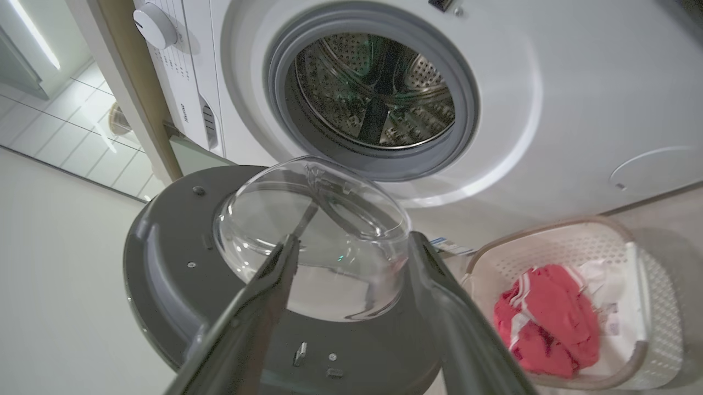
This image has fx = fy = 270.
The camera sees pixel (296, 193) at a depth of 13 in.
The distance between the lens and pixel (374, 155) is 24 in.
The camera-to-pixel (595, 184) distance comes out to 17 in.
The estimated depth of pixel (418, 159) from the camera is 21 in.
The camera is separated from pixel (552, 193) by 18 in.
